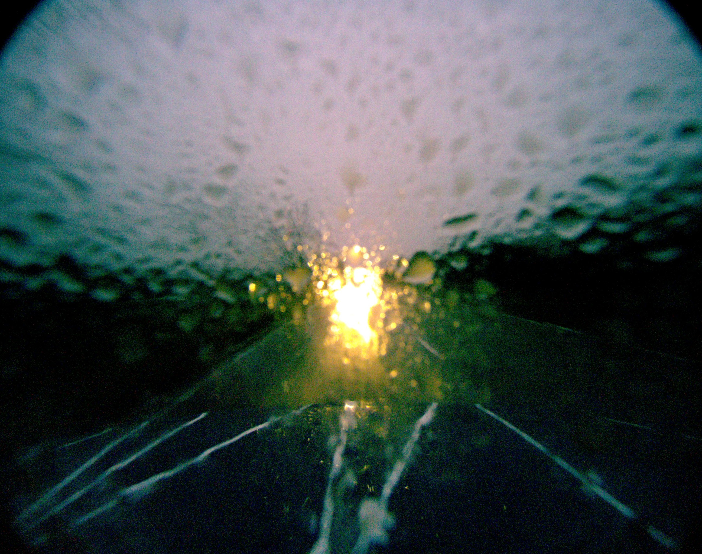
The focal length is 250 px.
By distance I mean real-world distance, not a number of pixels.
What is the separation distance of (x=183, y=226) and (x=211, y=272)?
2.75m

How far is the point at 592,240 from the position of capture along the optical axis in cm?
1071

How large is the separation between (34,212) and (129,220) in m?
1.83

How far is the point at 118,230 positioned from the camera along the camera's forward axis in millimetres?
7271

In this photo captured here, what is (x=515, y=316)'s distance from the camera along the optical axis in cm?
908

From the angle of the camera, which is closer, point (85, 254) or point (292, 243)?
point (85, 254)

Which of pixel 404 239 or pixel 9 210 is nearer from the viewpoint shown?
pixel 404 239

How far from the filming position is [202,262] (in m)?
13.8

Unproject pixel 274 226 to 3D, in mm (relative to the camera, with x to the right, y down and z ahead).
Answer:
(-7130, -4847, 22603)

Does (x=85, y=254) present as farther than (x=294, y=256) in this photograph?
No

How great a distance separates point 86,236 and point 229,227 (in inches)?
338

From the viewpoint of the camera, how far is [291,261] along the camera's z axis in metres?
25.5

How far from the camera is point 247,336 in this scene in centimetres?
747

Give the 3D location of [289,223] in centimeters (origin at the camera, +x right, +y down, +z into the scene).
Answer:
(-613, -550, 2401)

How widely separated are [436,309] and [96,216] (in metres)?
12.9

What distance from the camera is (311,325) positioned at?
875cm

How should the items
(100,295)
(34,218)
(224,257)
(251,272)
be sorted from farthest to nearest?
(251,272) → (224,257) → (100,295) → (34,218)

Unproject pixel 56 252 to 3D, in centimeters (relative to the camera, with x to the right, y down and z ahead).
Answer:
(-697, -65, 581)

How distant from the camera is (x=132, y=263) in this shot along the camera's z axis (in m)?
7.82

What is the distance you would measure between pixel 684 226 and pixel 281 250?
24579 millimetres

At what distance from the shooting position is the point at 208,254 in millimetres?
14126

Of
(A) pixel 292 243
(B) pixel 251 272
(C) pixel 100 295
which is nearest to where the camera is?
(C) pixel 100 295

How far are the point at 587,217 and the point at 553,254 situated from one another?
235 inches
